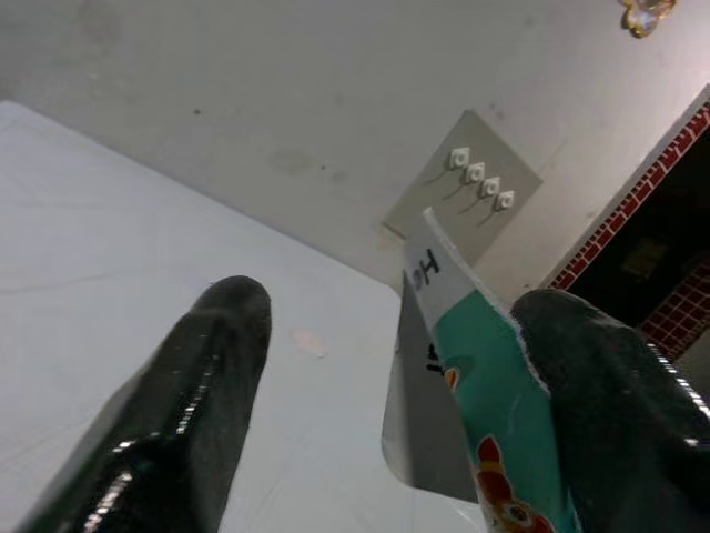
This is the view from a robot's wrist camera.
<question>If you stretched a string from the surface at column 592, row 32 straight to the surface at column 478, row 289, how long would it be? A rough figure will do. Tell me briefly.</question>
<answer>Roughly 1.09 m in a straight line.</answer>
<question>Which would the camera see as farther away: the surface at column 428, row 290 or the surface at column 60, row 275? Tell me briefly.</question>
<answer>The surface at column 60, row 275 is farther.</answer>
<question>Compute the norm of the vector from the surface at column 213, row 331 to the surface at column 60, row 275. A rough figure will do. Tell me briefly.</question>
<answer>Somewhere around 0.35 m.</answer>
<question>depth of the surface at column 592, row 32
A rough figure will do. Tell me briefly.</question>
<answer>Looks like 0.94 m.</answer>
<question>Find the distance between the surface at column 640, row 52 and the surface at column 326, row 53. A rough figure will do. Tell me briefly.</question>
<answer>My estimate is 0.73 m.</answer>
